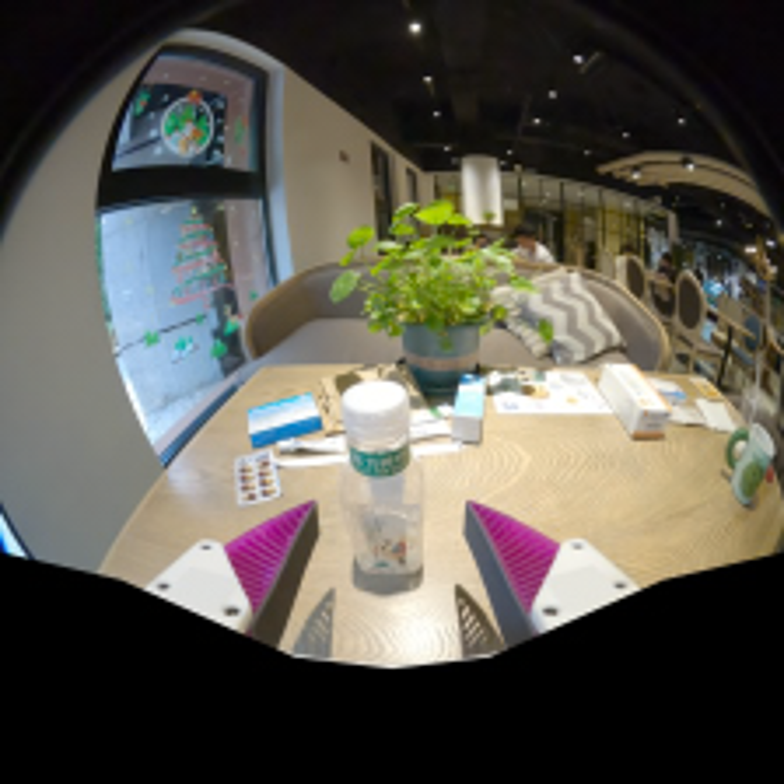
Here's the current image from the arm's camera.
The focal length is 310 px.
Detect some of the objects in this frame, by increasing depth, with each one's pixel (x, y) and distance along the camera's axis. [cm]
clear plastic bottle: [383, 481], 18.4 cm
white box: [642, 411], 32.0 cm
pill blister pack: [257, 481], 33.6 cm
blue and white box: [470, 400], 38.7 cm
blue and white box: [299, 414], 40.2 cm
potted green plant: [428, 288], 40.3 cm
white paper sheet: [561, 390], 47.3 cm
chevron patterned pillow: [582, 327], 105.1 cm
beige sofa: [292, 323], 134.5 cm
round back chair: [635, 271], 198.9 cm
white pendant lamp: [481, 176], 390.8 cm

